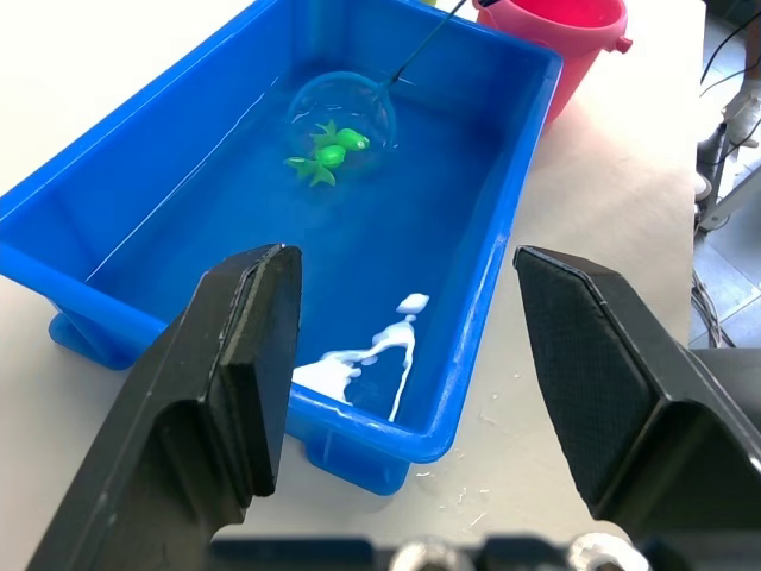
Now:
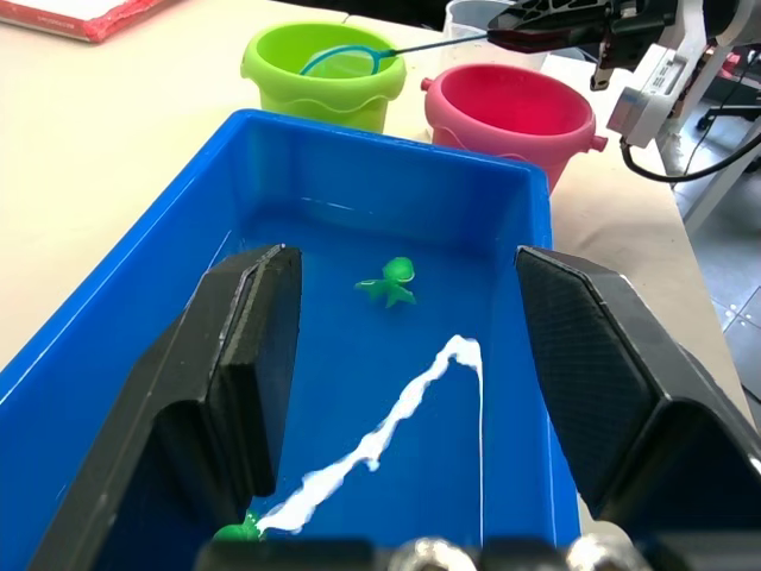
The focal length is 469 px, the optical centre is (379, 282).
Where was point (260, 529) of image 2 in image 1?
hidden
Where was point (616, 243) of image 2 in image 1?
[628, 151]
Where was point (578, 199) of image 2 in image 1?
[604, 108]
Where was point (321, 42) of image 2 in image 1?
out of view
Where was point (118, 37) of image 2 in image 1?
out of view
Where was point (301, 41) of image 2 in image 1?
out of view
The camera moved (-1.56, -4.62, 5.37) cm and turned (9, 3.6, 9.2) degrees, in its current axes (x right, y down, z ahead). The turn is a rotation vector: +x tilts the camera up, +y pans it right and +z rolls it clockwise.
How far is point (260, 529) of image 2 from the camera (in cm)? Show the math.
In image 1: hidden, so can't triangulate
Depth ≈ 18.0 cm
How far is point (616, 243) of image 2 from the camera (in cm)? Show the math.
In image 1: (628, 151)
Lens distortion: small
Without the rotation = (628, 151) rotated by (-9, -3.6, -9.2) degrees = (567, 197)
Disparity in x = 567 - 616 = -49 px
Pixels from centre = 567 - 379 = 188 px
Depth = (focal length × move right - pixels from centre × move ahead) / disparity = (469 × (-1.56) - 188 × 5.37) / (-49) = (-731.64 - 1009.56) / (-49) = -1741.2 / (-49) = 35.5 cm
